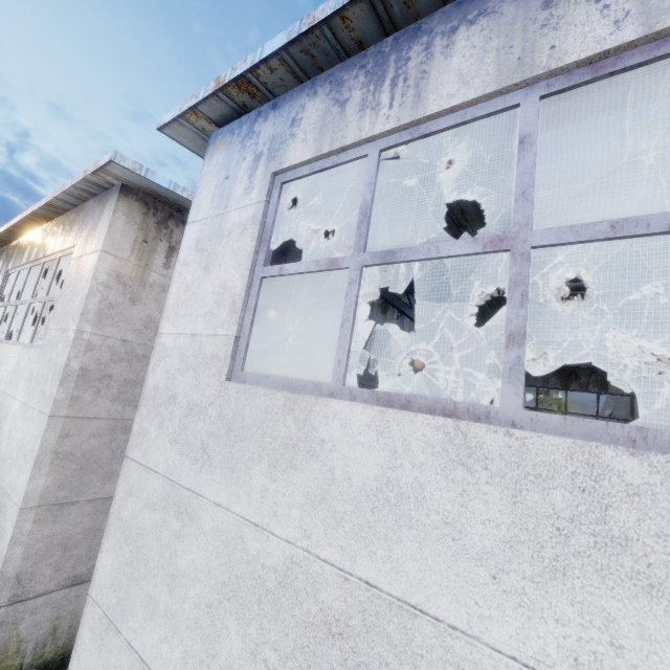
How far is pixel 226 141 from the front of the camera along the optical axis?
13.3 ft

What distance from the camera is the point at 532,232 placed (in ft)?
6.17

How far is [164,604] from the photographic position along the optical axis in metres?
2.71

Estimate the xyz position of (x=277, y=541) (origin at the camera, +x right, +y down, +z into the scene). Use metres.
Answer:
(-0.38, 1.39, 2.25)

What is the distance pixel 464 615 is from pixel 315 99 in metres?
4.04

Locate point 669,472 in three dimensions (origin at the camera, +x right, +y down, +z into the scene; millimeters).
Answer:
(1314, 541, 1316)

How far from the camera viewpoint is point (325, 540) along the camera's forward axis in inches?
81.3

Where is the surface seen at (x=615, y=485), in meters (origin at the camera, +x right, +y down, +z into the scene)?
(1.17, 0.63, 1.39)

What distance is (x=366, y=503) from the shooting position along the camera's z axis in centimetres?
197

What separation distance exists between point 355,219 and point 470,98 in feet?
13.8

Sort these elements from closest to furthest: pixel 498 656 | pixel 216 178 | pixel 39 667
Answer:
pixel 498 656
pixel 216 178
pixel 39 667

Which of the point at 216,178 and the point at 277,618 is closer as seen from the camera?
the point at 277,618

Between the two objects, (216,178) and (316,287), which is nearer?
(216,178)

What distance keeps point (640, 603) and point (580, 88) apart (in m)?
2.58

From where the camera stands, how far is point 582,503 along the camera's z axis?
1.44 metres

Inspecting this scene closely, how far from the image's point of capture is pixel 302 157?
3141mm

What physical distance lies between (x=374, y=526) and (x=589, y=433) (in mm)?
1201

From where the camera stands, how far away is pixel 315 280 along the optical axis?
586 cm

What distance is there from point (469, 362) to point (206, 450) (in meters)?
13.2

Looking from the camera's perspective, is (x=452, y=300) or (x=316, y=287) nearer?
(x=316, y=287)

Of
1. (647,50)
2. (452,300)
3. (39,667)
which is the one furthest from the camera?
(452,300)

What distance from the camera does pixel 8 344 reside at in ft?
24.6

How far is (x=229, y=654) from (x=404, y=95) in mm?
4209
